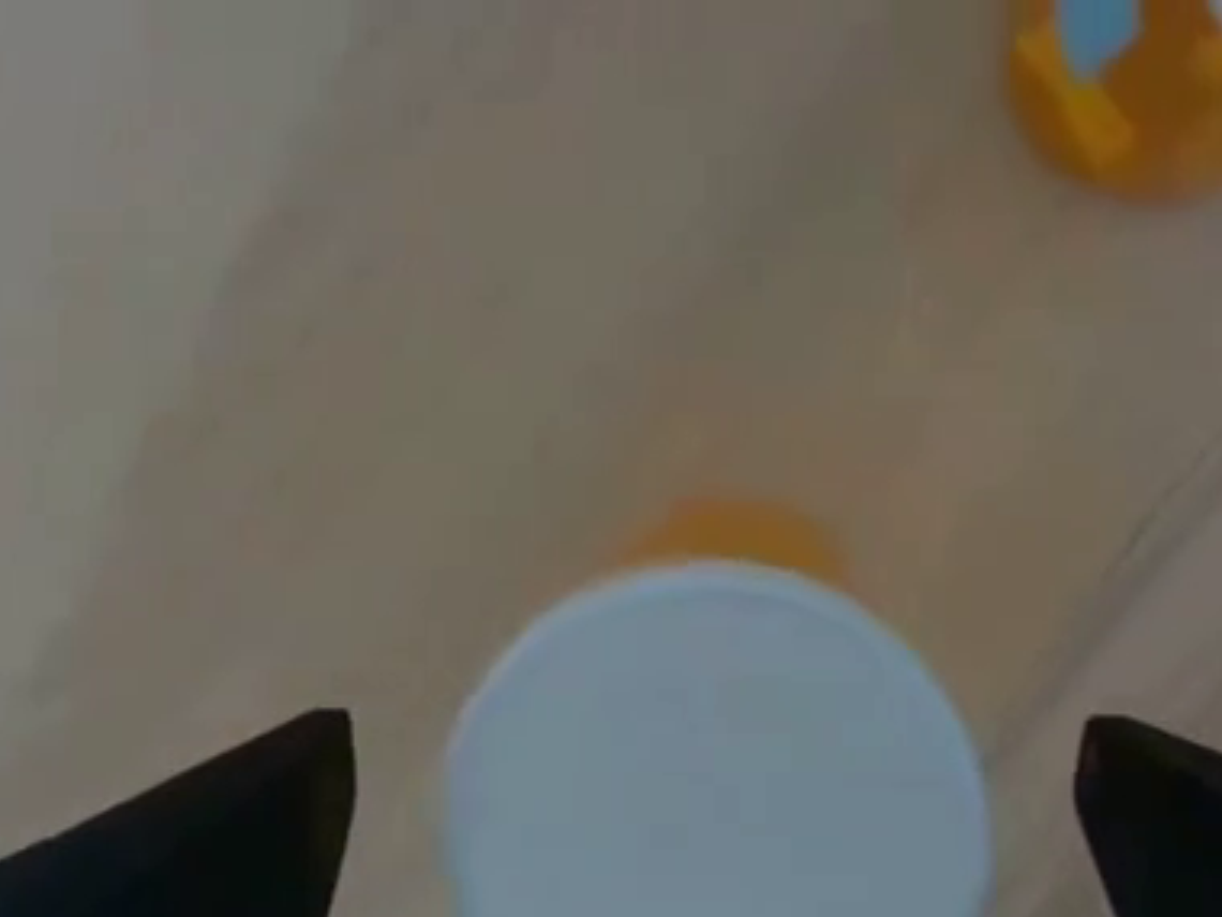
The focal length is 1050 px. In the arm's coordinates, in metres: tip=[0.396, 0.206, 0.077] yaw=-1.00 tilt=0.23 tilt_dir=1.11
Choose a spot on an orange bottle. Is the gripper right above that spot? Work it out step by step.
Orange bottle: at (715, 802)
Spot straight below the gripper: (740, 771)
Gap right in the image ~ 0.000 m
Gap up in the image ~ 0.007 m, ignoring height (the point only appears below the landing spot because of the viewpoint)
Image right, in the arm's axes = (cos(yaw), sin(yaw)) = (cos(-1.00), sin(-1.00)) = (0.540, -0.841)
Image up, in the arm's axes = (-sin(yaw), cos(yaw)) = (0.841, 0.540)
Move = gap right * image right + gap up * image up = 0.000 * (0.540, -0.841) + 0.007 * (0.841, 0.540) = (0.006, 0.004) m
Target = tip + move = (0.396, 0.206) + (0.006, 0.004) = (0.402, 0.210) m
Length of the move = sqrt(0.006**2 + 0.004**2) = 0.007 m
Lined up (within 0.02 m)? 0.007 < 0.02, so yes
